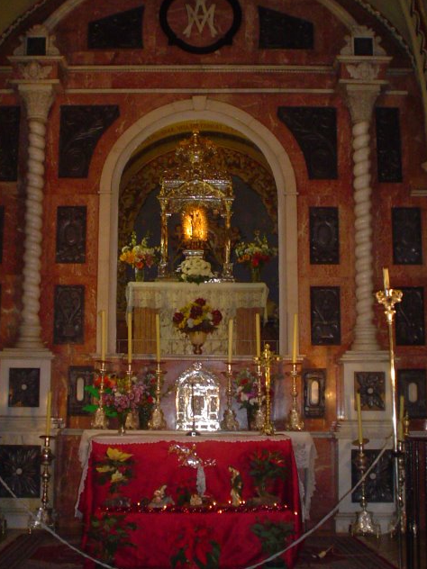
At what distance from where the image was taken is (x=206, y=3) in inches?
428

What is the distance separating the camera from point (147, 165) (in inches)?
545

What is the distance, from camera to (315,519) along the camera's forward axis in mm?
9456

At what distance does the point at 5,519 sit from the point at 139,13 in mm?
6588

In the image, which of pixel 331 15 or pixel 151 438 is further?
pixel 331 15

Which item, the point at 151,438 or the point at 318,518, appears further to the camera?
the point at 318,518

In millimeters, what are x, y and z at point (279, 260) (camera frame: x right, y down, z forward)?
(839, -301, 10450)

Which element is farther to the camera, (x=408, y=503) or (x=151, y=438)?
(x=151, y=438)

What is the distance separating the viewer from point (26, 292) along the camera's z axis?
9.89m

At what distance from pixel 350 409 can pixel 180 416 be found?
2.05 metres

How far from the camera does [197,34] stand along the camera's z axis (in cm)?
1078

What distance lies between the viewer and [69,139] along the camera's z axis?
10534 millimetres

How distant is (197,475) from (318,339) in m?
3.52

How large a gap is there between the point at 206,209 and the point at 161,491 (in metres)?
6.18

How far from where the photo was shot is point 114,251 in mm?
10382

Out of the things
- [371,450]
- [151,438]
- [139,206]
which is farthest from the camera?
[139,206]

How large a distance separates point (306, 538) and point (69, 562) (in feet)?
8.69

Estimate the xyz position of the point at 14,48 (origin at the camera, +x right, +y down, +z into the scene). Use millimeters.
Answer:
(-2587, -3076, 10780)

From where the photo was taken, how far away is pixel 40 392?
9640 mm

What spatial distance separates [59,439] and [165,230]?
11.5ft

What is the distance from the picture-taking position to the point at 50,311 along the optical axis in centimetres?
1010

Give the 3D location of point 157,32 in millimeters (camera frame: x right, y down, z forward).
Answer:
(-734, -3274, 10809)

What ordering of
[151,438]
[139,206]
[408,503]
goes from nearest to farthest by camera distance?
[408,503] → [151,438] → [139,206]
